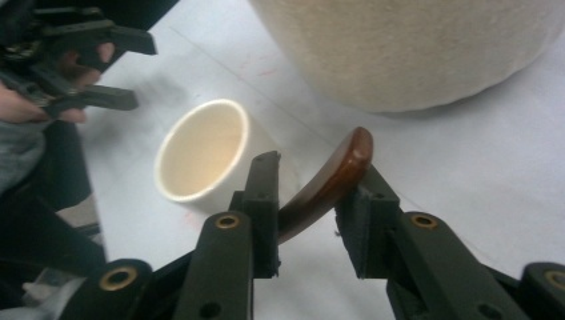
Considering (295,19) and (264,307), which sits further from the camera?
(264,307)

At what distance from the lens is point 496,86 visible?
0.165 meters

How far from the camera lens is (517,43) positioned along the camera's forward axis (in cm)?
12.4

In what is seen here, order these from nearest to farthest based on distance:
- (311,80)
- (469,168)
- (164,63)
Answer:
(469,168), (311,80), (164,63)

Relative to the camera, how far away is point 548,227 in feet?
0.414

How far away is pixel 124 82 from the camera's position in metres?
0.411

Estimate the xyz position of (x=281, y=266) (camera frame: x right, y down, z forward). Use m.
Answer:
(0.000, 0.065, 0.175)

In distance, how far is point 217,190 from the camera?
0.452ft

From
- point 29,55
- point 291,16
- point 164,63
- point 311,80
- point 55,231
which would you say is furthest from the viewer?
point 55,231

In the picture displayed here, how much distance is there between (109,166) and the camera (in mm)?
325

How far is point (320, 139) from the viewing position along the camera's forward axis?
0.207 m

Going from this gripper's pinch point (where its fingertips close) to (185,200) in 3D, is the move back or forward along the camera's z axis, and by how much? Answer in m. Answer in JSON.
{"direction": "forward", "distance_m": 0.028}

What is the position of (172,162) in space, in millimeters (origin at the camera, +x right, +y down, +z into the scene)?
(-65, 1, 171)

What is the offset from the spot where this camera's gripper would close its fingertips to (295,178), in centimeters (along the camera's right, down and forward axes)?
(0.0, 0.6, 8.1)

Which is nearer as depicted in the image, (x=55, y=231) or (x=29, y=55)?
(x=29, y=55)

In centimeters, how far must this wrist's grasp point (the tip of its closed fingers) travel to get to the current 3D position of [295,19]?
7.1

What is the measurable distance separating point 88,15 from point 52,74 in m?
0.083

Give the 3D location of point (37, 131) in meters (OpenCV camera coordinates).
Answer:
(-0.290, -0.034, 0.342)

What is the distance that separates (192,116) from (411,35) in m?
0.123

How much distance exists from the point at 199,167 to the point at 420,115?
0.143 metres

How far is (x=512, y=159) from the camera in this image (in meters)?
0.144

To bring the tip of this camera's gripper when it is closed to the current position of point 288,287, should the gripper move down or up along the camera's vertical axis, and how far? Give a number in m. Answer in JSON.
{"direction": "down", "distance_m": 0.067}

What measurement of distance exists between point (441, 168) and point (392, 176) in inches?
1.02

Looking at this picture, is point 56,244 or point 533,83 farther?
point 56,244

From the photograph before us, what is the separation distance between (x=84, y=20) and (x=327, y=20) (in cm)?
28.5

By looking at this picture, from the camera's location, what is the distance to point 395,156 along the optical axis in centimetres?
17.4

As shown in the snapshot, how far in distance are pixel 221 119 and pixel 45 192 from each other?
0.382 meters
